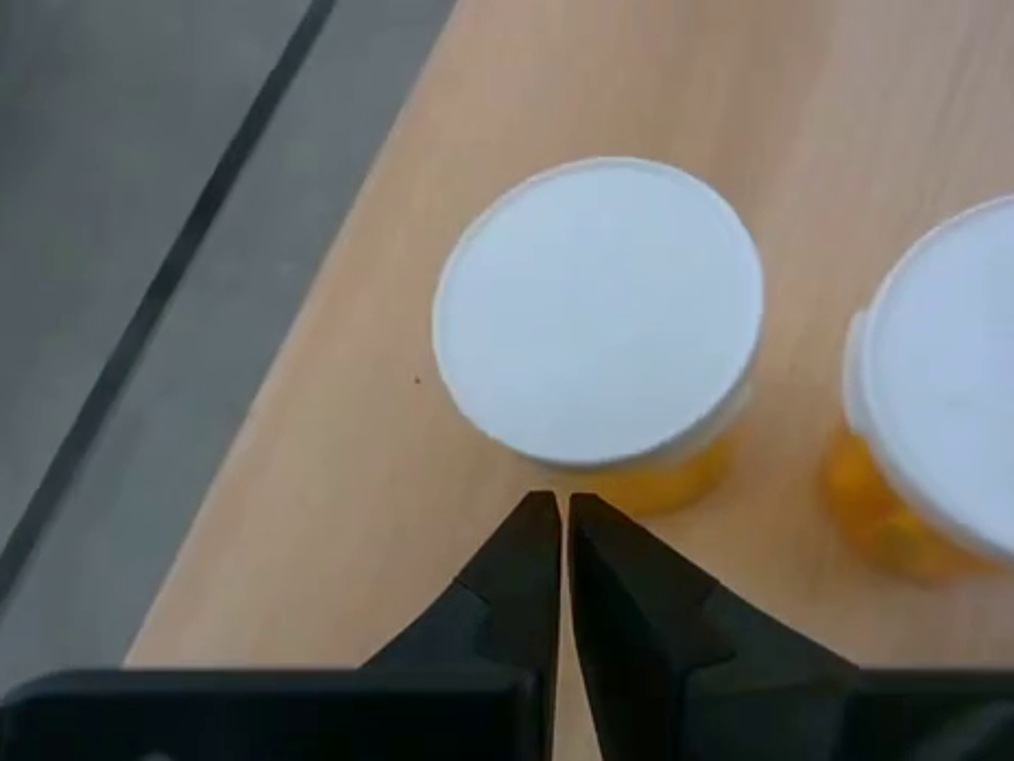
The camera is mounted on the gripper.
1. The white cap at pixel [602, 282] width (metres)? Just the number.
0.042
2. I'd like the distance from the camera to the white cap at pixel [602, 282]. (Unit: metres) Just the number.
0.092
